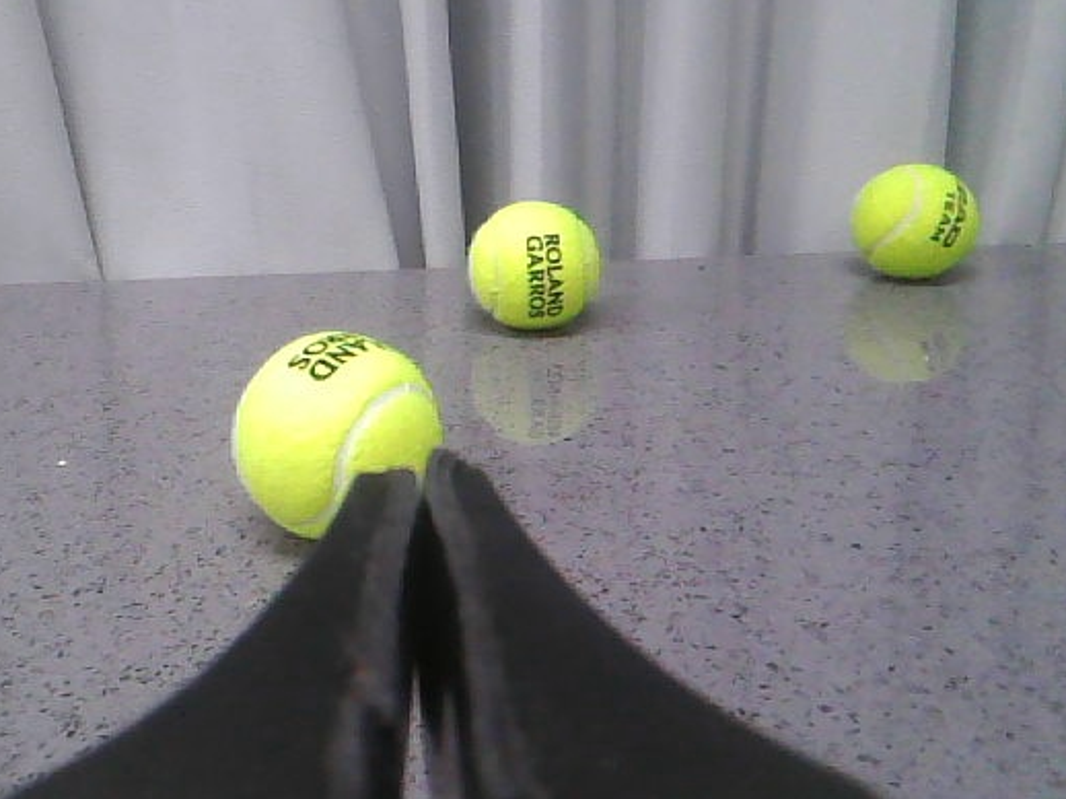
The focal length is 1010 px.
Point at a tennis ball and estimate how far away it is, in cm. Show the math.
Location: (336, 408)
Edges: (239, 478), (418, 369)
Span in pixels = sqrt((418 - 239)^2 + (478 - 369)^2) = 210 px
True span: about 6.7 cm
Depth = focal length * true span / span in pixels = 1010 * 6.7 / 210 = 32.2 cm
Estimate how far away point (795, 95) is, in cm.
65.4
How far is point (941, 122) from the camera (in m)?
0.63
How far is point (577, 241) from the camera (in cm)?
50.8
